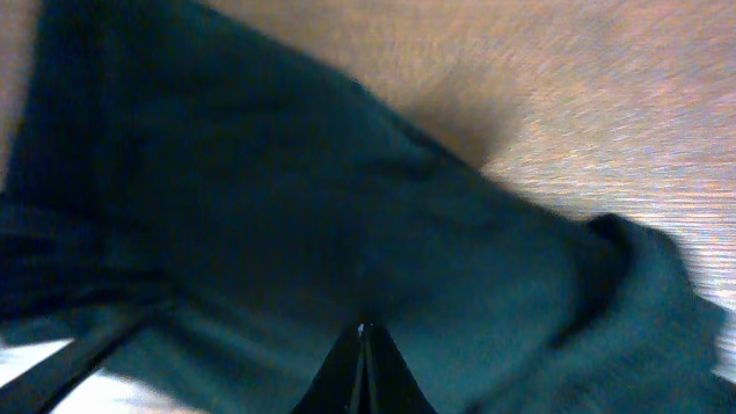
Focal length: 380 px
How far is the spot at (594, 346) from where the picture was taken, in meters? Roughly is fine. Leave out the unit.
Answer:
0.14
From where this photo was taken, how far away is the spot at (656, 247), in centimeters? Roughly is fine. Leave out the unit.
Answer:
13
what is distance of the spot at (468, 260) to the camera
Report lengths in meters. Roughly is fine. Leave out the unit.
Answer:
0.14
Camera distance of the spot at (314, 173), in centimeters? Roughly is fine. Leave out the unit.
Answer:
14
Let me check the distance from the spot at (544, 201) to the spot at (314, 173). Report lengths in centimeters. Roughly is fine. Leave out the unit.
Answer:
8
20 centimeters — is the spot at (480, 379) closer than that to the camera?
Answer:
Yes
